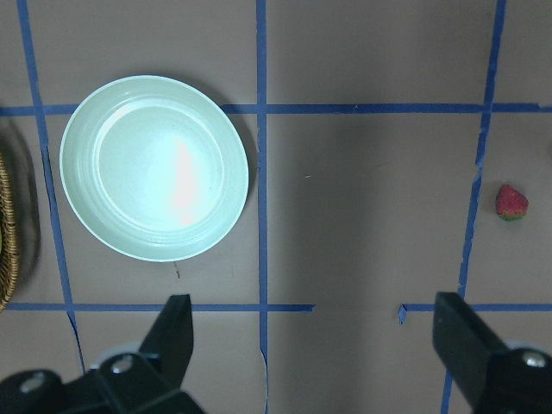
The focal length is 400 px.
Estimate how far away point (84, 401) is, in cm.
9.4
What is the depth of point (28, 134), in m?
0.435
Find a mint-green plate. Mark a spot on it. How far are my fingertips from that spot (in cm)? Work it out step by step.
Where the fingertips would meet: at (311, 303), depth ≈ 15.9 cm
Mint-green plate: at (153, 161), depth ≈ 43.8 cm
Forward = object depth - fingertip depth = 43.8 - 15.9 = 27.9 cm
Right of the fingertips ≈ -15.1 cm
Down from the fingertips ≈ -8.6 cm
Total distance = √(forward² + right² + down²) = √(27.9² + (-15.1)² + (-8.6)²) = 32.9 cm
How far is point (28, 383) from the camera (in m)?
0.091
